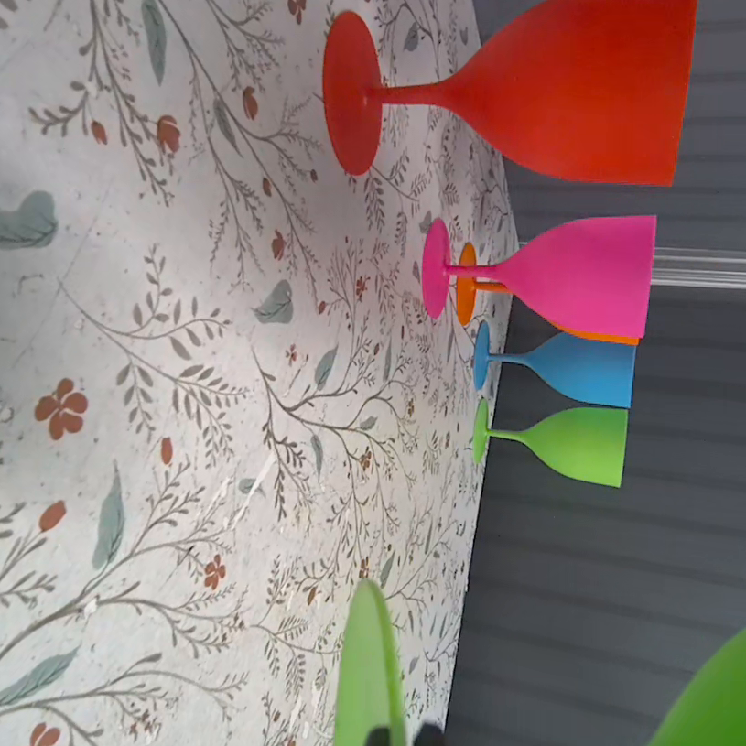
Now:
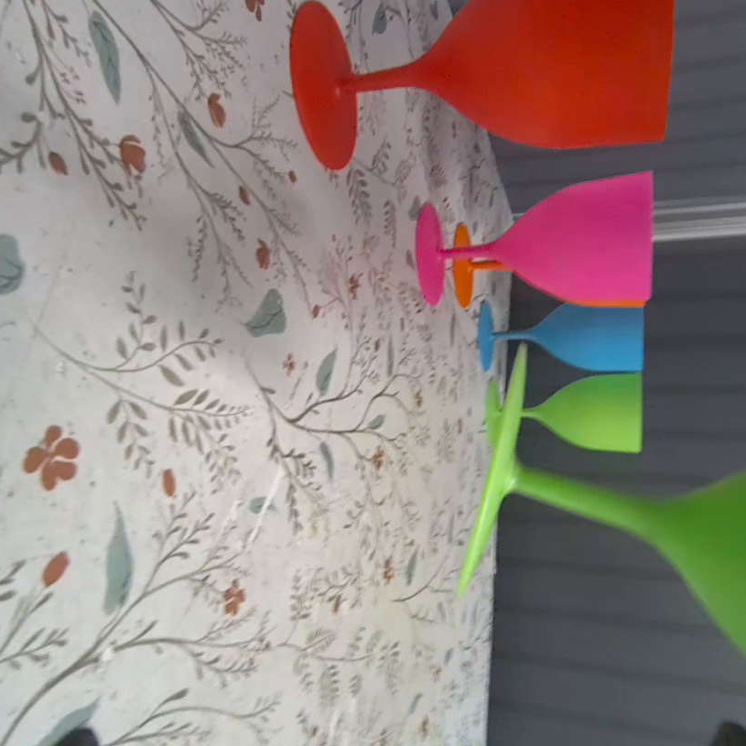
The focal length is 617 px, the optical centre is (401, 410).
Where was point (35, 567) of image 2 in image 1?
[33, 511]
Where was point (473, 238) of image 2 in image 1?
[479, 258]
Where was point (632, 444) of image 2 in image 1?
[613, 478]
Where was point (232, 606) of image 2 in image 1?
[212, 580]
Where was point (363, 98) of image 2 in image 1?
[388, 110]
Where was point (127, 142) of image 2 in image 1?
[165, 121]
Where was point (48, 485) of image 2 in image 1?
[54, 435]
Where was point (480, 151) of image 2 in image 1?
[493, 176]
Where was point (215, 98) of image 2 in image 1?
[250, 91]
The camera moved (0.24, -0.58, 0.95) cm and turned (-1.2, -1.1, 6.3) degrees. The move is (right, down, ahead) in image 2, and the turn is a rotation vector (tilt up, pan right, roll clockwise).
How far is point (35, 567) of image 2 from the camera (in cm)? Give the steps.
In image 1: (33, 511)
Lens distortion: small, but non-square pixels can throw off triangulation
Depth by eye ≈ 16.9 cm
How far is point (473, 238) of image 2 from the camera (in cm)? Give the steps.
In image 1: (479, 258)
Lens distortion: small, but non-square pixels can throw off triangulation
Depth by eye ≈ 64.3 cm
